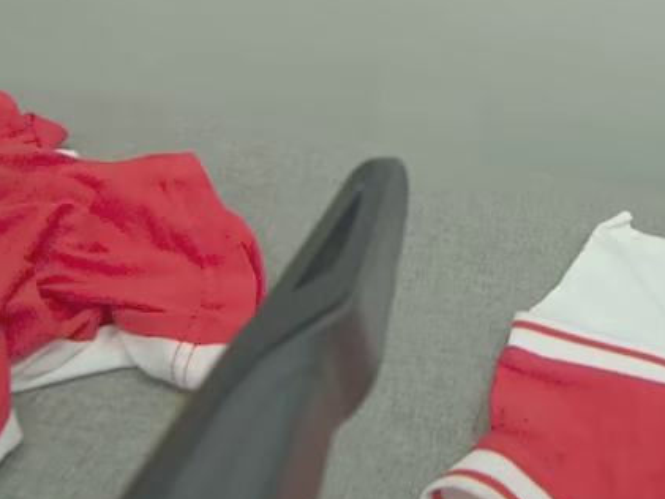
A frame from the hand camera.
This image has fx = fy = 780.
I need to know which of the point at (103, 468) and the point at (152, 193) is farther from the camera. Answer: point at (152, 193)
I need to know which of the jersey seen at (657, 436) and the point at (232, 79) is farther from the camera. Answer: point at (232, 79)
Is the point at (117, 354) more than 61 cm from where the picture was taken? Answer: No
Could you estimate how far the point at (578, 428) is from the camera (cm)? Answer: 27.2
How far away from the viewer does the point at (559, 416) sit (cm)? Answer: 27.7
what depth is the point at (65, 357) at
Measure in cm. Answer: 30.4
